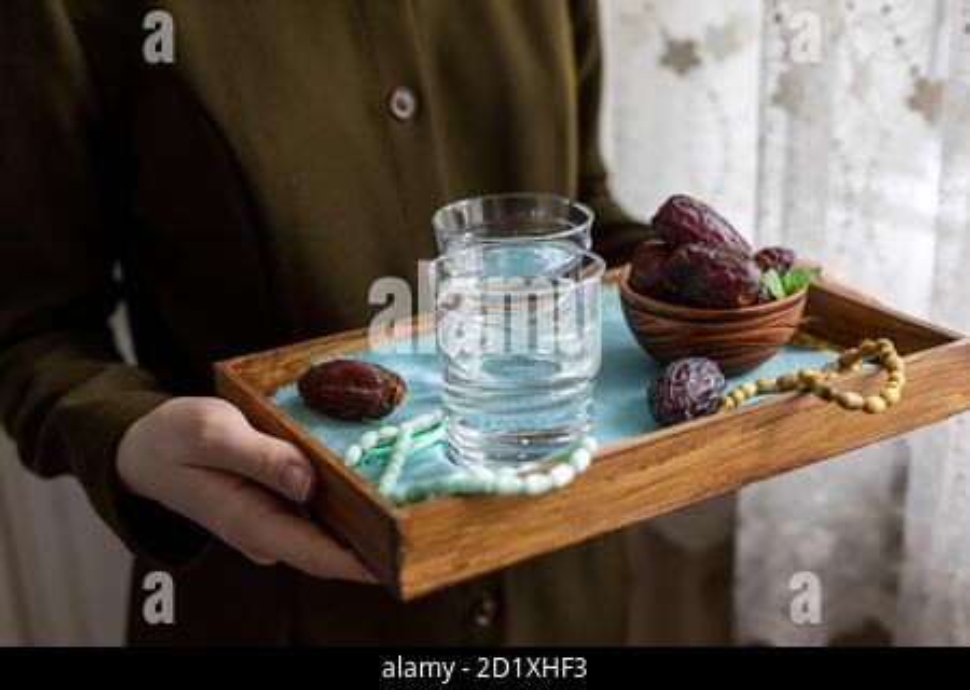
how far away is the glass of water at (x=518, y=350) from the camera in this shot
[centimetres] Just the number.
89.1
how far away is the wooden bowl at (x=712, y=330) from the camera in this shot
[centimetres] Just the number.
91.1
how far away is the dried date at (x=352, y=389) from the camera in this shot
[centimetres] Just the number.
89.8
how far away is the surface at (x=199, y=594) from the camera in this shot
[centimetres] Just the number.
109.9
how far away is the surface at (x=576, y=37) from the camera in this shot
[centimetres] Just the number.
114.2
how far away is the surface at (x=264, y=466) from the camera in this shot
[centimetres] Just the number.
86.3
